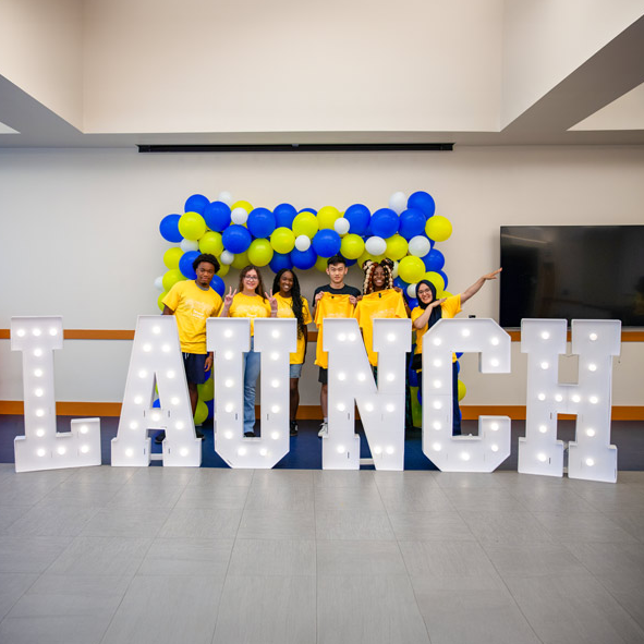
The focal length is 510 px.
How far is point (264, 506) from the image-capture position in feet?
8.80

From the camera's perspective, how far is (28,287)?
5024 millimetres

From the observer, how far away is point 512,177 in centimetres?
492

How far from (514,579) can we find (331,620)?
78 cm

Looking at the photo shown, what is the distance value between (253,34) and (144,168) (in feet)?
5.22

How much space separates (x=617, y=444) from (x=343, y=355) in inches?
100

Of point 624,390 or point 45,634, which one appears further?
point 624,390

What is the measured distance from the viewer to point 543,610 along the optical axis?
5.99 feet

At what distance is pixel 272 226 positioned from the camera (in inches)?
167

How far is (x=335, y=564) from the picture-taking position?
211cm

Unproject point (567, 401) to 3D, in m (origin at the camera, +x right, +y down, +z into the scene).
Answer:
(1.48, 0.48, 3.09)

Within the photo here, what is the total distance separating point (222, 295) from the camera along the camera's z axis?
14.6 ft

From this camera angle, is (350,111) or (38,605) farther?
(350,111)

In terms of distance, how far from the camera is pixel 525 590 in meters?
1.95

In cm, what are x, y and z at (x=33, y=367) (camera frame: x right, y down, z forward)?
(-176, 28, 311)

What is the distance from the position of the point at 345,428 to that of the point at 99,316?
120 inches

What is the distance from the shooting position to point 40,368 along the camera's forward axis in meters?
3.12

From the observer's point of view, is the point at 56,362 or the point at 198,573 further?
the point at 56,362

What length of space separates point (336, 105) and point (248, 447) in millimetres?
2954

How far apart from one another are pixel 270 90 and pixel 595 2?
247 cm

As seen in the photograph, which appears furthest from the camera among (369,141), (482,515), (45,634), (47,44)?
(369,141)

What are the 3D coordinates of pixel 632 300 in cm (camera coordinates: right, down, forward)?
(294, -21, 484)

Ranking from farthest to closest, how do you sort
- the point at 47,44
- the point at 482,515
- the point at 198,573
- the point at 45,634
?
1. the point at 47,44
2. the point at 482,515
3. the point at 198,573
4. the point at 45,634
